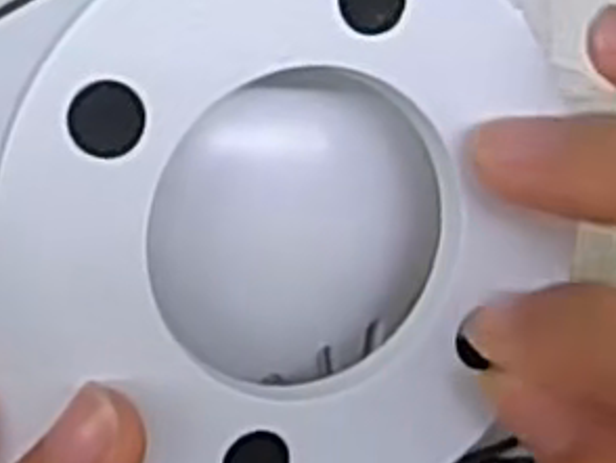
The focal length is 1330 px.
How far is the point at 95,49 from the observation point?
169 mm

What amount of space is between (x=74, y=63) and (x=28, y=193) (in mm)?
17

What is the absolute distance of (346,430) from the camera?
0.194m

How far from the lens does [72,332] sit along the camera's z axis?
0.578ft

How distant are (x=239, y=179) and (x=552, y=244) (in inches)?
1.88

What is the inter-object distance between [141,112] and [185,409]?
4.2 centimetres

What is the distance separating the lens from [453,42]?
7.38 inches

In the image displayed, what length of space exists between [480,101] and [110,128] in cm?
5.3

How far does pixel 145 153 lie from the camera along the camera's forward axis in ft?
0.569

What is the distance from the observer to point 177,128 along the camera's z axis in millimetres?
174

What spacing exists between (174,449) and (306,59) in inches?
2.22

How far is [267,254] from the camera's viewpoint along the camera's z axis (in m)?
0.201

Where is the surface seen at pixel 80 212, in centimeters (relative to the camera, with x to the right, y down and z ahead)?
(-2.9, -0.2, 17.2)

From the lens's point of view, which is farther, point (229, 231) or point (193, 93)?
point (229, 231)

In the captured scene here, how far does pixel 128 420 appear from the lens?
0.173 metres

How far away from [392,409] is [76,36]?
2.80 inches

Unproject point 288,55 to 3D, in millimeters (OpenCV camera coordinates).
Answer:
(-3, -23, 179)

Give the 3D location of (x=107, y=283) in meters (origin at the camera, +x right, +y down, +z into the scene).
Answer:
(-0.026, 0.007, 0.175)

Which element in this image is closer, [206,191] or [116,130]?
[116,130]

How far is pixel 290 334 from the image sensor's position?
206 millimetres
